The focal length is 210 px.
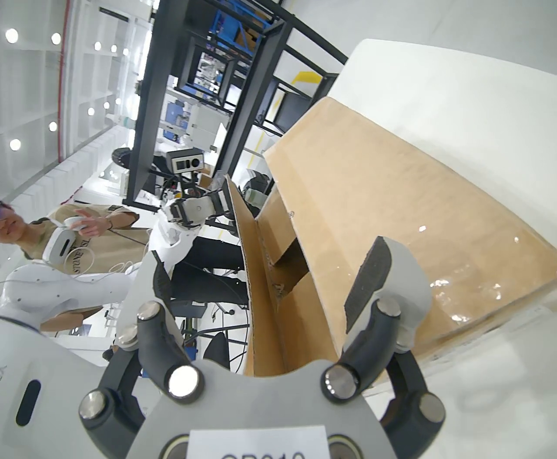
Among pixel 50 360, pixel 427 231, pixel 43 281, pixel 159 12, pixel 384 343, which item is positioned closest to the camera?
pixel 384 343

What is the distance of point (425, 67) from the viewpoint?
331 millimetres

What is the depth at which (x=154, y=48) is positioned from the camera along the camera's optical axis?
54.6 cm

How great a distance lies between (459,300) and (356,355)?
3.52 inches

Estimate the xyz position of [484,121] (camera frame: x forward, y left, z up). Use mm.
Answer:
(244, -264, 135)

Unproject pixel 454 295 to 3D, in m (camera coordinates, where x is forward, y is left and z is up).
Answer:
(0.111, -0.098, -0.037)

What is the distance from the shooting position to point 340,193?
0.202m

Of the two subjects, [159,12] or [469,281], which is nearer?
[469,281]

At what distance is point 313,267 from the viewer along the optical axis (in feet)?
0.620

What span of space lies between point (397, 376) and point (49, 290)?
0.615 metres

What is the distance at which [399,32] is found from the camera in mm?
1176

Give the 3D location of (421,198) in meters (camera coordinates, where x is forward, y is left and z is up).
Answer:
(0.142, -0.100, 0.020)

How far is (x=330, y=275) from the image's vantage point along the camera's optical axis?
17.4 cm

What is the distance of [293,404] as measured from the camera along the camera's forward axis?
5.3 cm

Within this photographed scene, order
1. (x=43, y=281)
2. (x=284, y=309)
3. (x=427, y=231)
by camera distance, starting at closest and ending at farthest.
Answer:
(x=427, y=231)
(x=284, y=309)
(x=43, y=281)

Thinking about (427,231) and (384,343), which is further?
(427,231)

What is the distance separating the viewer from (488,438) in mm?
180

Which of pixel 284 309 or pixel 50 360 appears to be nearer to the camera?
pixel 284 309

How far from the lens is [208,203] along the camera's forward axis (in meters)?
0.405

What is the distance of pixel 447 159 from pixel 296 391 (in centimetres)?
34.7

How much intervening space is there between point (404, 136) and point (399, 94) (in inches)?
3.71

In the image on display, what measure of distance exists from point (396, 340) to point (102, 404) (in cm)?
9.0

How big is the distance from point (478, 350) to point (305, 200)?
24.7cm
